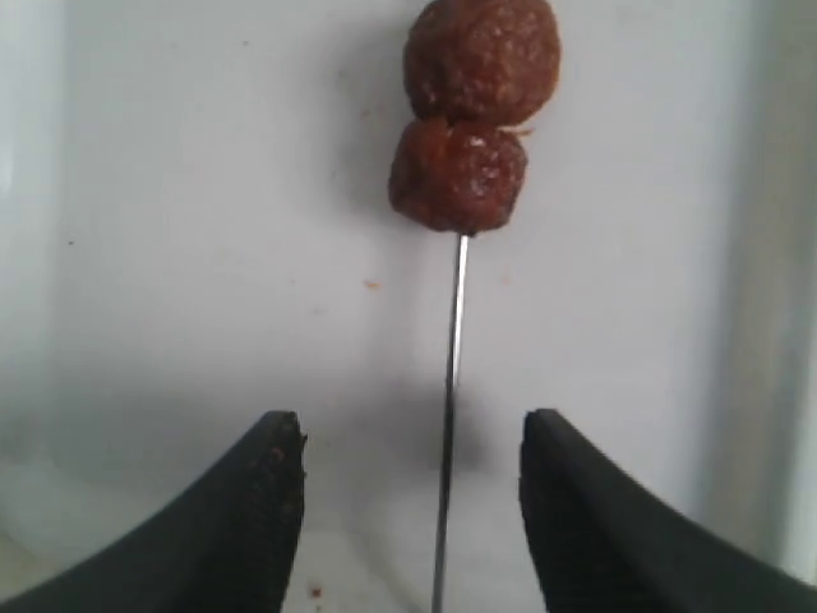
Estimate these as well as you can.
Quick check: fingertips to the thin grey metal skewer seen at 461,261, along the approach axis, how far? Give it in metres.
0.029 metres.
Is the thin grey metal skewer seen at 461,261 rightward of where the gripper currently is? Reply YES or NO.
YES.
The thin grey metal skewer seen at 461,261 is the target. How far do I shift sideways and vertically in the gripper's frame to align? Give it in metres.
0.011 metres right and 0.030 metres up.
